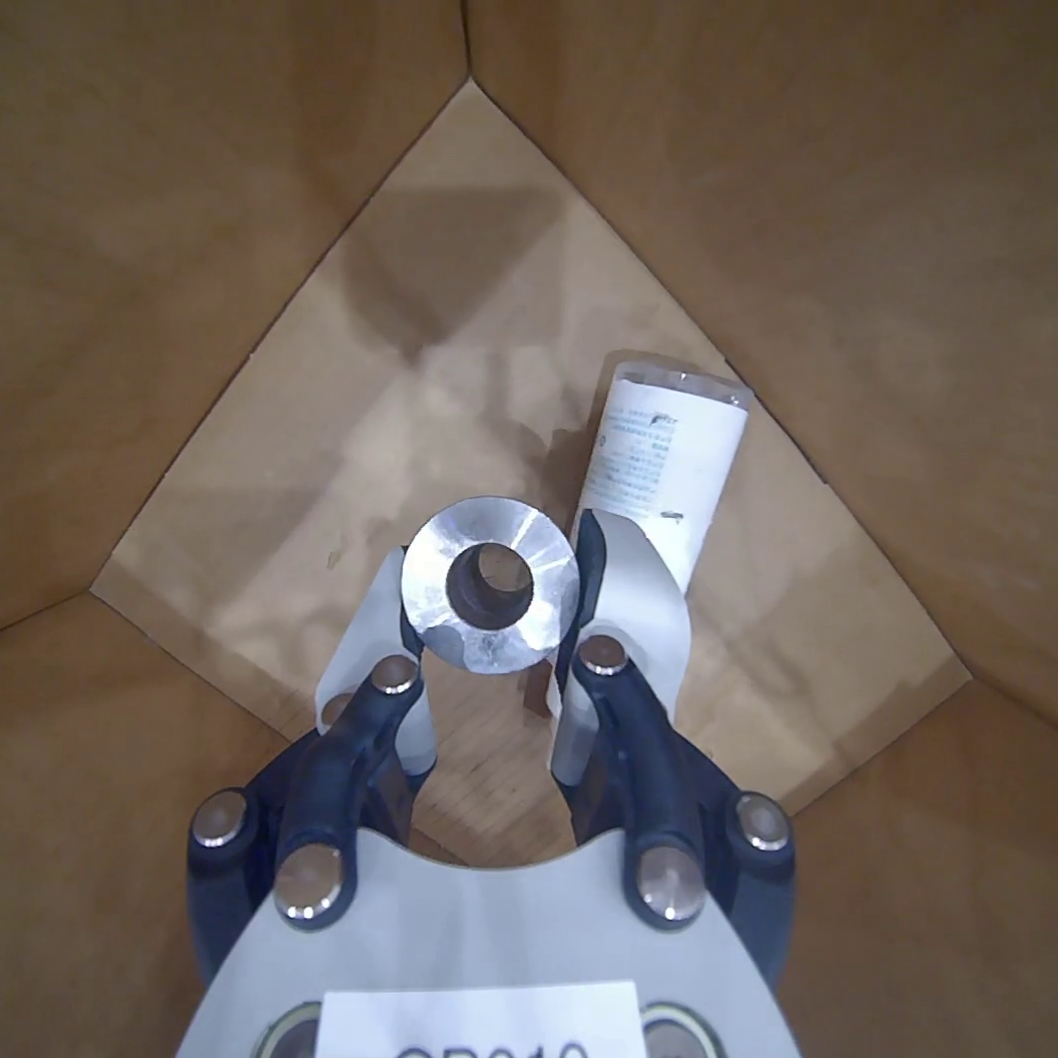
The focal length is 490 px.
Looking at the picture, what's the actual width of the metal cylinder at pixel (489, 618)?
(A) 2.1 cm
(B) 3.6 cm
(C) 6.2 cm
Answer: (B) 3.6 cm
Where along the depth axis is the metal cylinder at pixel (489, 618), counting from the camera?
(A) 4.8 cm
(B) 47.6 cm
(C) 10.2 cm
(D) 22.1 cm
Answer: (C) 10.2 cm
